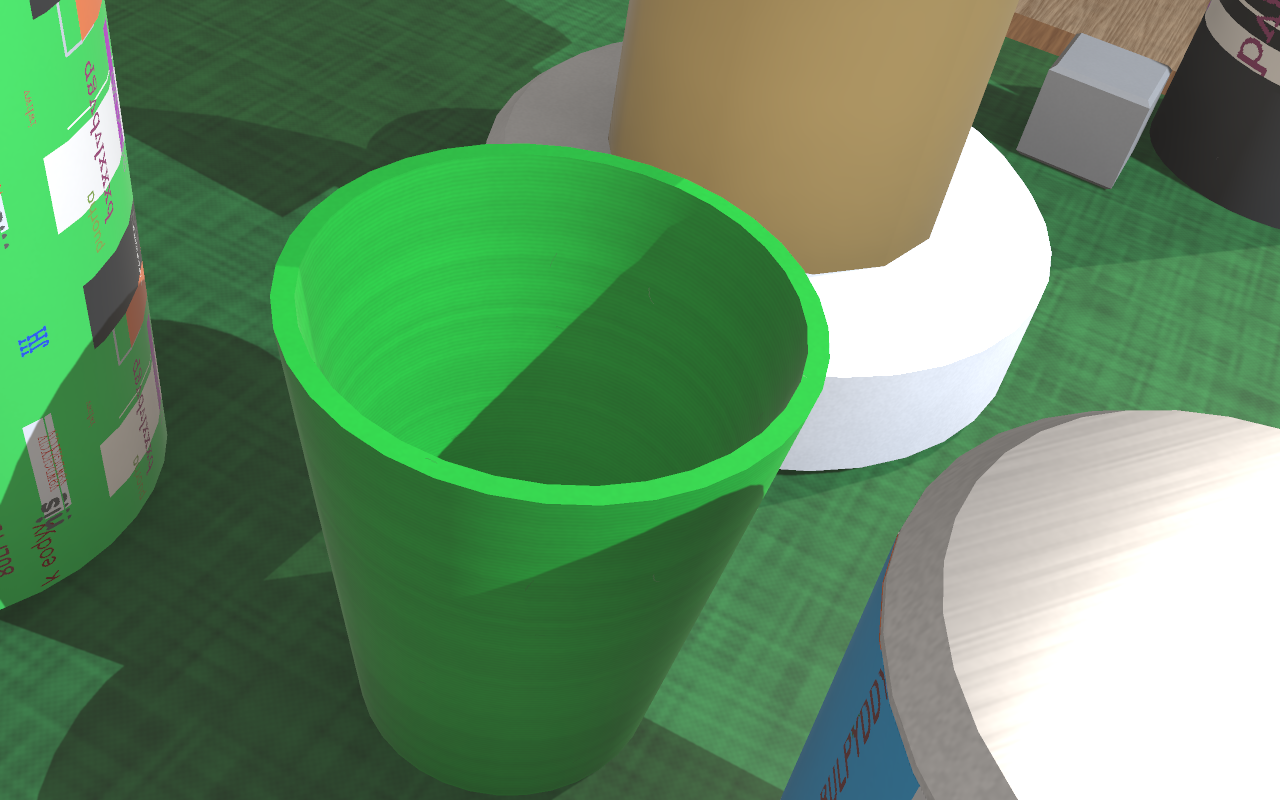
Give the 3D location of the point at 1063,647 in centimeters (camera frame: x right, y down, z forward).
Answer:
(3.5, 2.1, 10.7)

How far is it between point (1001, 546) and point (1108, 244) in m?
0.27

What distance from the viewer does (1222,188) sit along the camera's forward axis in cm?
38.2

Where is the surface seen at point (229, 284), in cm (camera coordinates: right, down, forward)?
(-9.4, -2.6, 29.1)

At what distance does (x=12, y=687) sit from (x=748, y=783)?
4.86 inches

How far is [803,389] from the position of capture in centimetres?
16.5

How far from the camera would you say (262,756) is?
208 mm

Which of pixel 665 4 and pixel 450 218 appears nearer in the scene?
pixel 450 218

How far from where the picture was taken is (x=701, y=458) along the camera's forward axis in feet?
0.68

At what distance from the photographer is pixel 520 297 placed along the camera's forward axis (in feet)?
0.69

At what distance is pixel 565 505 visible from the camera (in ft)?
0.47

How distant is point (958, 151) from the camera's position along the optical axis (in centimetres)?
26.7

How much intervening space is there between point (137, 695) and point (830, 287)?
153mm

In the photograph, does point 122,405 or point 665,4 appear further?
point 665,4

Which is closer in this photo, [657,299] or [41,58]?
[41,58]

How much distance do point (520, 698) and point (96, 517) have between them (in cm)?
8.8

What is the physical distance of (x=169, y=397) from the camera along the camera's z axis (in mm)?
262

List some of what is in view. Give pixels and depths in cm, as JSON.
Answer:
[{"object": "cube", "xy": [1093, 109], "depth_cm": 36.9}]
